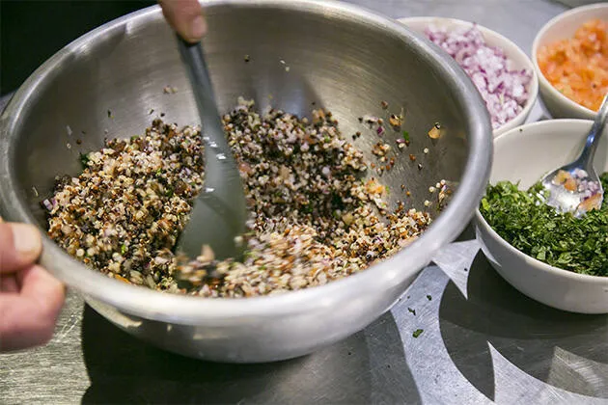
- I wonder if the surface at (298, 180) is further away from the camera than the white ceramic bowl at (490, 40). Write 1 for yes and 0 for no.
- 0
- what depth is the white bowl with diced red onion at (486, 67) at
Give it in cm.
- That's 75.2 cm.
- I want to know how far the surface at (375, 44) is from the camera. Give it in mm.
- 640 mm or so.
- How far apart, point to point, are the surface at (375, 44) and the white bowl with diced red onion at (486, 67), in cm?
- My estimate is 15.1 cm.
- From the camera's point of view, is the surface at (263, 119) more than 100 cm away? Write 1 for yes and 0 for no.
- 0
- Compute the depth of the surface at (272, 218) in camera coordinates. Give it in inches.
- Looks like 25.8 in.
